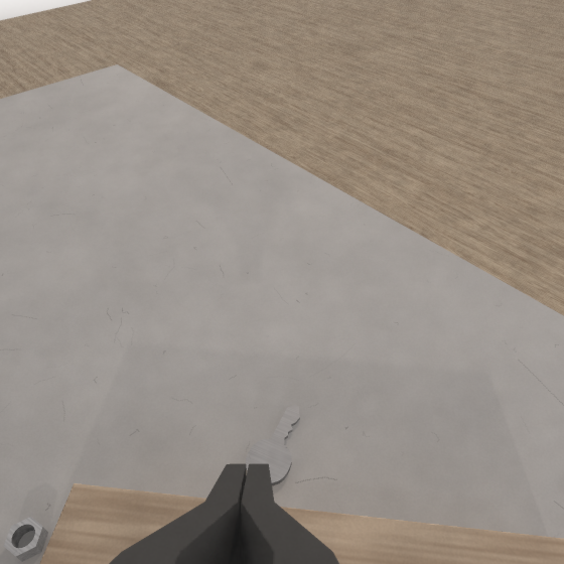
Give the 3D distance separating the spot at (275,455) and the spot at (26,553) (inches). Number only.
4
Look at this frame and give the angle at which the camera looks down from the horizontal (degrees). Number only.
44
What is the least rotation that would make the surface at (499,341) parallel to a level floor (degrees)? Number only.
0
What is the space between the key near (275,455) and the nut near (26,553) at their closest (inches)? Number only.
3
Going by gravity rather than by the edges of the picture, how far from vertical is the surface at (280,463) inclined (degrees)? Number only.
90
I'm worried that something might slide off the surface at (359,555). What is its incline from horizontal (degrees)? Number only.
0
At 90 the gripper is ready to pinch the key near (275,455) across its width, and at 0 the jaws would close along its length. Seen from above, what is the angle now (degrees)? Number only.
64
